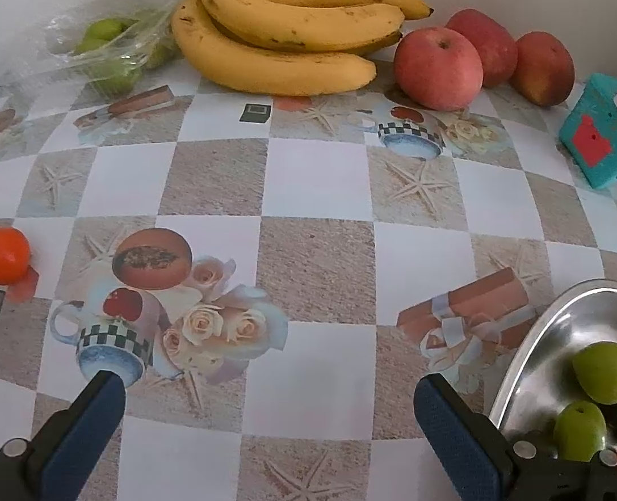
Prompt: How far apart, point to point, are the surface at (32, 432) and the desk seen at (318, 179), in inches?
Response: 9.5 in.

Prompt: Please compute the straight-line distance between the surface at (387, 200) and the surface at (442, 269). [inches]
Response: 2.1 in.

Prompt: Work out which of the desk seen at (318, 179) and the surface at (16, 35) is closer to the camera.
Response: The desk seen at (318, 179).

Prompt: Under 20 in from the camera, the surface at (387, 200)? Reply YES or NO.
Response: YES.

